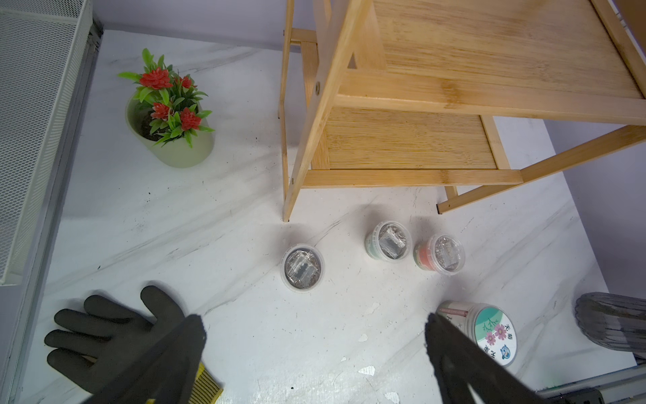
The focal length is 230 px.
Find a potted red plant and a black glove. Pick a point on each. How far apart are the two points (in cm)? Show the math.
Potted red plant: at (164, 114), depth ~ 31.2 cm
Black glove: at (113, 335), depth ~ 31.0 cm
Gap in the image plane ~ 29.3 cm
Depth gap = 31.2 - 31.0 = 0.2 cm
Straight-line distance = sqrt(gap in the image plane**2 + depth gap**2) = sqrt(29.3**2 + 0.2**2) = 29.3 cm
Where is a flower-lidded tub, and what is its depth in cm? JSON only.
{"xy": [481, 320], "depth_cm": 35.7}
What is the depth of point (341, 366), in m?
0.377
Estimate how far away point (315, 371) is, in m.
0.367
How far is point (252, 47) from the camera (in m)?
0.528
